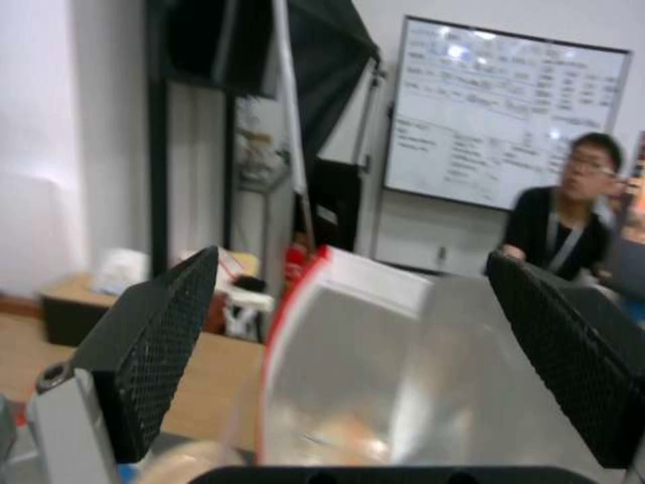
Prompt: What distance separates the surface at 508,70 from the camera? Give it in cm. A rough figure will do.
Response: 220 centimetres.

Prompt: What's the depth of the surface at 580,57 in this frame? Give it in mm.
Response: 2146 millimetres.

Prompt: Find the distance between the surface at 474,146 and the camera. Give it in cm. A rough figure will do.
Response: 233 centimetres.

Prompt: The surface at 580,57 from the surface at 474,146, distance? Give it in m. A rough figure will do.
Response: 0.77 metres.

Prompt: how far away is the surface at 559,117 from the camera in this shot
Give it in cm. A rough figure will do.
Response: 223 centimetres.

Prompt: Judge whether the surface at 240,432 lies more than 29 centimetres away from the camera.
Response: Yes.

